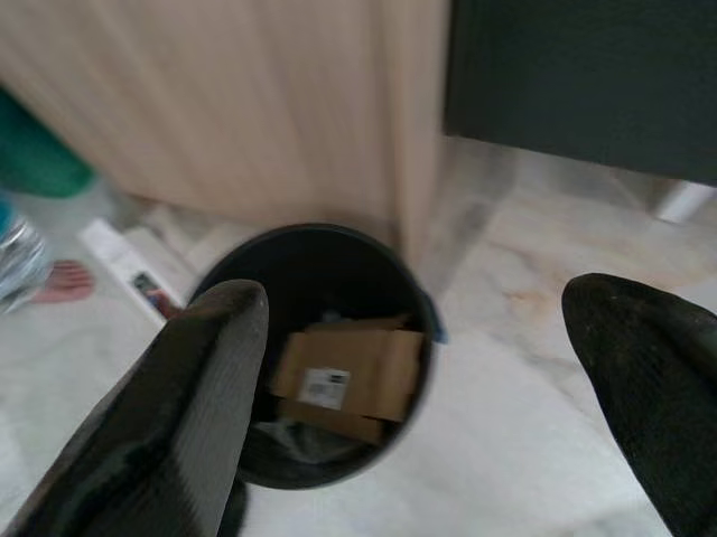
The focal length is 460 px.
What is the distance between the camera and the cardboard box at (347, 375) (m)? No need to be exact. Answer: Close to 0.60 meters.
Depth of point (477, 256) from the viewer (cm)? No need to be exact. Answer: Roughly 81 centimeters.
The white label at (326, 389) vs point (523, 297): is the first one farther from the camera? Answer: nope
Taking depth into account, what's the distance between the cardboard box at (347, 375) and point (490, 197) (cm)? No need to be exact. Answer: I get 45 centimeters.
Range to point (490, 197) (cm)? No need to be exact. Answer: Its depth is about 85 centimeters.
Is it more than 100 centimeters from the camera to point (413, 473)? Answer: nope
